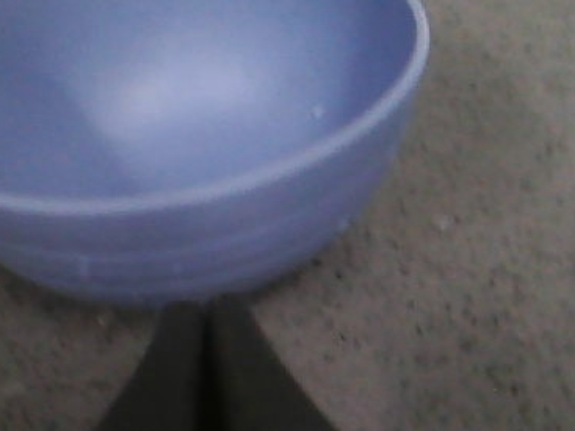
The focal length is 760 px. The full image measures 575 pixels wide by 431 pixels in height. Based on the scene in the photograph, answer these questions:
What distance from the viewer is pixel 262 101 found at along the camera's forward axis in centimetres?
27.8

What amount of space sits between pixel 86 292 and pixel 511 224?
13.2 cm

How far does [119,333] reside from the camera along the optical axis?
0.224 meters

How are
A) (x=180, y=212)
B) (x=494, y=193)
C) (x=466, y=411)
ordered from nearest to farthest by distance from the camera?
(x=180, y=212) < (x=466, y=411) < (x=494, y=193)

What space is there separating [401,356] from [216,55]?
0.139 m

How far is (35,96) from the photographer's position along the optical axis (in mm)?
268

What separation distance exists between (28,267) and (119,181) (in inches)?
3.21

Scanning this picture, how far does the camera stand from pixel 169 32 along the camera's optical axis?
295mm

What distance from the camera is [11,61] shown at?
0.858 feet

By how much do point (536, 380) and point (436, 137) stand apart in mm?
105

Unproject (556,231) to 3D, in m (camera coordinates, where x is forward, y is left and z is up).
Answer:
(0.244, -0.081, -0.004)

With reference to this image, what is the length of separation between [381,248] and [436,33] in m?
0.136

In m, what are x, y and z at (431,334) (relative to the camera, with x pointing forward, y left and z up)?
(0.217, -0.038, -0.032)

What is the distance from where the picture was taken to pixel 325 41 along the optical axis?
0.255 metres

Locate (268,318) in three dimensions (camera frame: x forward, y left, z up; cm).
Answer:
(22.4, 0.6, -2.9)

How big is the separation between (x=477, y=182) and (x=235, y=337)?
0.178 m

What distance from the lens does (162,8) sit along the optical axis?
0.290 meters

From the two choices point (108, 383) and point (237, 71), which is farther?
point (237, 71)

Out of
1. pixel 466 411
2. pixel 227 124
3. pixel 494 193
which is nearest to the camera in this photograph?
pixel 466 411

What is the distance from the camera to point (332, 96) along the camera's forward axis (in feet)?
0.841

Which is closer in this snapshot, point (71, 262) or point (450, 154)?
point (71, 262)

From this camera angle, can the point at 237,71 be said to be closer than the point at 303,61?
No

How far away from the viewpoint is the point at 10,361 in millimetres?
218
